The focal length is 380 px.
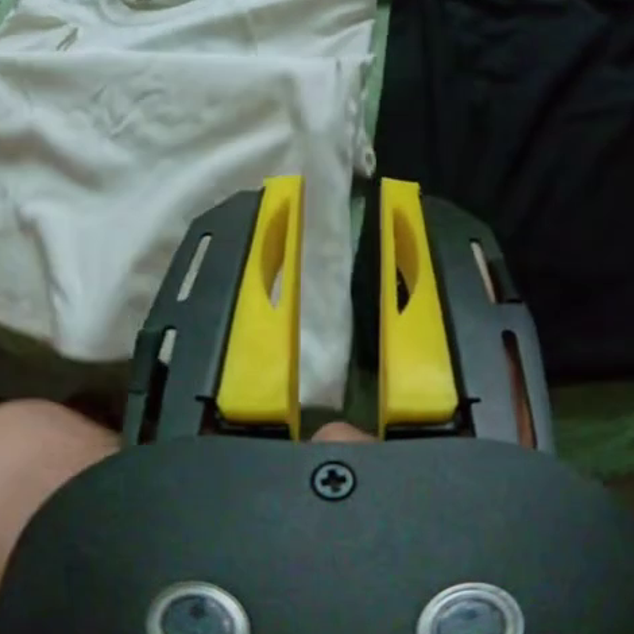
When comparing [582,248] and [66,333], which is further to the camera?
[66,333]

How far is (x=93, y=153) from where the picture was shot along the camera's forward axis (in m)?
0.272

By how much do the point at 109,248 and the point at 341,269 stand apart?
0.556 feet

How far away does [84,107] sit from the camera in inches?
11.03

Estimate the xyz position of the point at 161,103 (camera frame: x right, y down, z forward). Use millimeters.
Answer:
(-142, -176, 278)

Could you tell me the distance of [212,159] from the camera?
0.870 feet

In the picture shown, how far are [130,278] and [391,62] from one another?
0.267 m

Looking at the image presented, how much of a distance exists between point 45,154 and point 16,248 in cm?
9.1

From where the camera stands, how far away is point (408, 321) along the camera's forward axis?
79mm

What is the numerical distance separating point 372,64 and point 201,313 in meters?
0.290

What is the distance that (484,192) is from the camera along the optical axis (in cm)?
23.0

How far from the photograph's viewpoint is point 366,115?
26.1 centimetres

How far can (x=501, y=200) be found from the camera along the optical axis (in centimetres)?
23.0

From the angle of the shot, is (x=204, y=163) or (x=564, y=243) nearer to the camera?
(x=564, y=243)

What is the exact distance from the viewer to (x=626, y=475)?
10.41 inches

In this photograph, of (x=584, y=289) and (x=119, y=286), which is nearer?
(x=584, y=289)

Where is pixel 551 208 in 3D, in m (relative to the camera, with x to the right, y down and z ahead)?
(0.164, -0.066, 0.225)

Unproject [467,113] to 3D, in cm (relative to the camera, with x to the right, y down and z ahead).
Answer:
(11.3, -14.4, 23.6)

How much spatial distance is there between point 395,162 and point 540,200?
0.353 feet

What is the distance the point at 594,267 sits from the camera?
219mm

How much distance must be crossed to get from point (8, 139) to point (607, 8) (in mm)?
651
